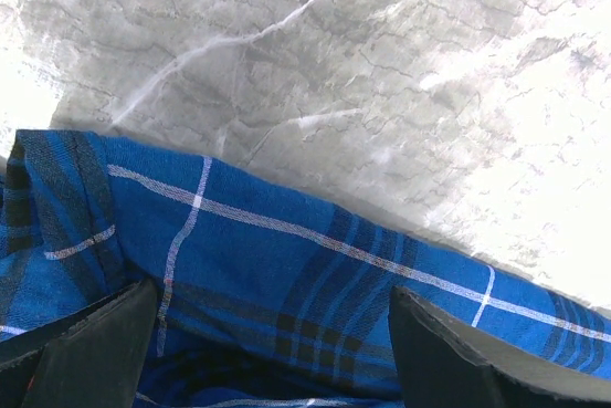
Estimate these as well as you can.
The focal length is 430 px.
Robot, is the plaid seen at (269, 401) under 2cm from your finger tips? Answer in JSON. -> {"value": false}
